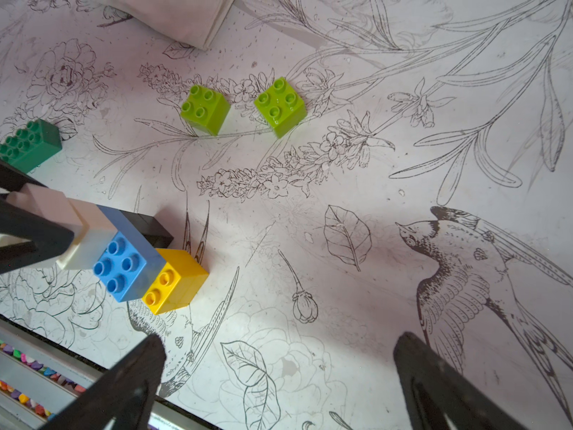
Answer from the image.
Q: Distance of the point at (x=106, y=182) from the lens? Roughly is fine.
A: Roughly 10 inches from the viewpoint.
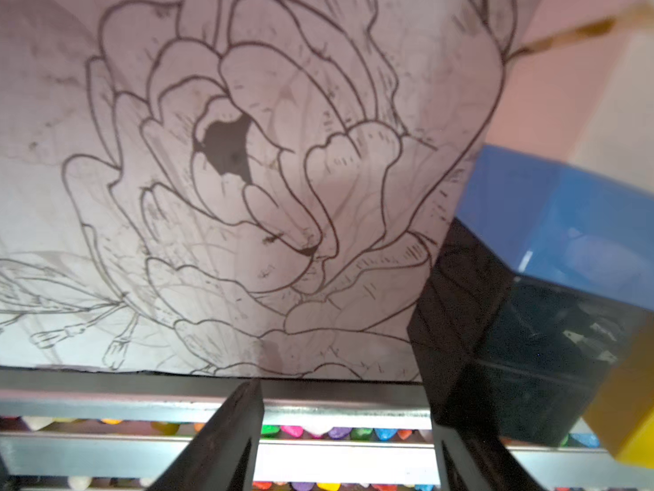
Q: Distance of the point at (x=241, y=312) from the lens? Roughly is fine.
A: Roughly 4 inches from the viewpoint.
